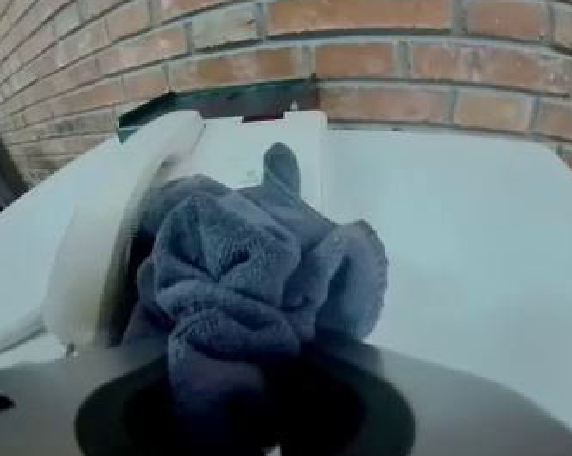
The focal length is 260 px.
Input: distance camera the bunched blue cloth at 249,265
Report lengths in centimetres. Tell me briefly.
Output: 8.4 cm or so.
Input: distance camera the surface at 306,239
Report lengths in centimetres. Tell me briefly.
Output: 10.3 cm or so.
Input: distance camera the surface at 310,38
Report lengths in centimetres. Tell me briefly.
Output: 28.4 cm or so.
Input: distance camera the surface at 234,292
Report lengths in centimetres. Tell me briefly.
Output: 8.3 cm or so.
